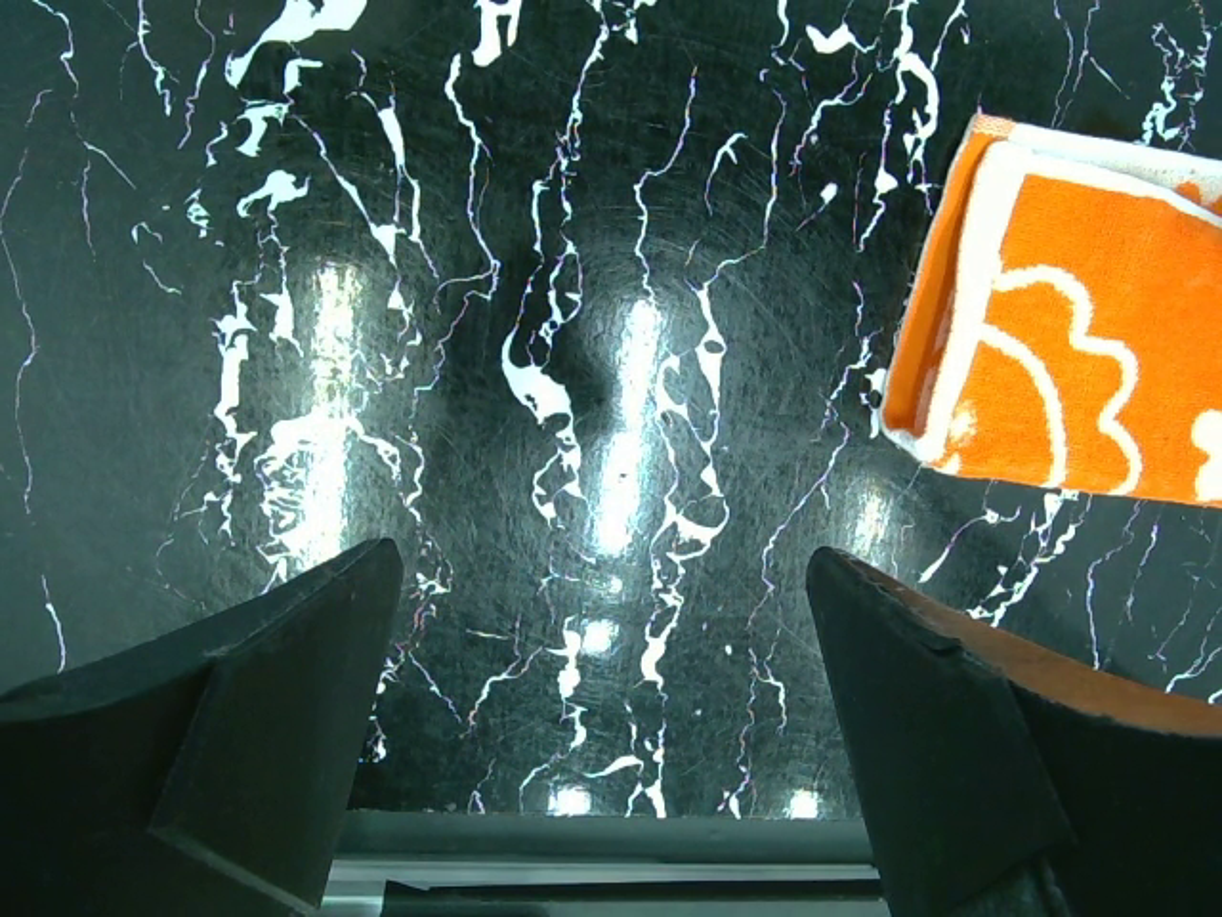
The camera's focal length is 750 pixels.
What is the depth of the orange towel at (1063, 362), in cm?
27.0
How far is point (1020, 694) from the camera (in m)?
0.076
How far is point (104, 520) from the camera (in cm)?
24.9
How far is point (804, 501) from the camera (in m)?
0.287
